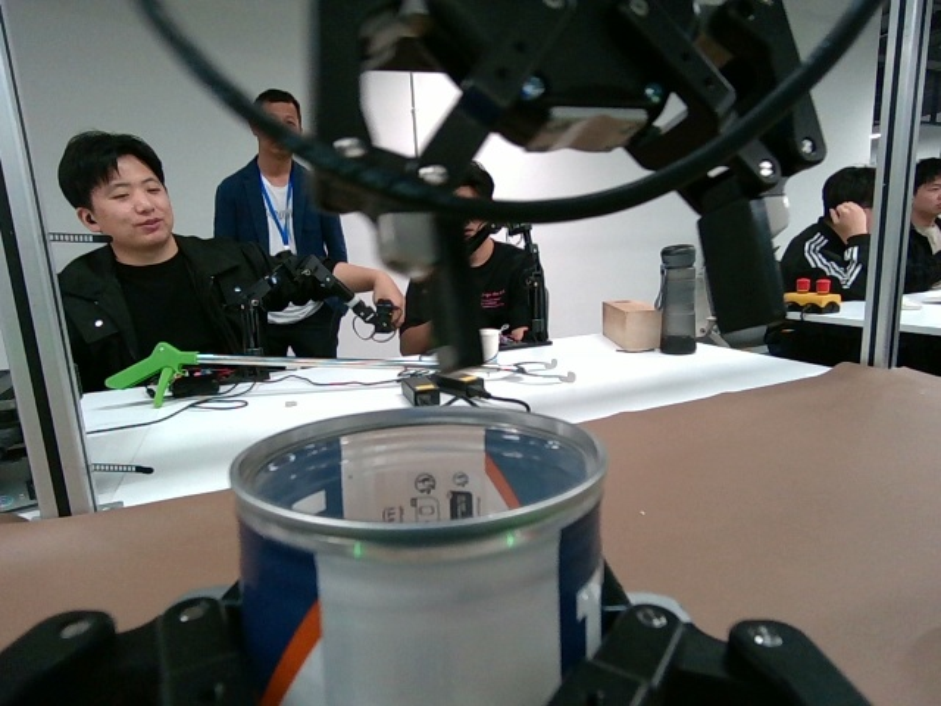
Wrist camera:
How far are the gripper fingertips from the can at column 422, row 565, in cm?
About 8 centimetres from the can at column 422, row 565.
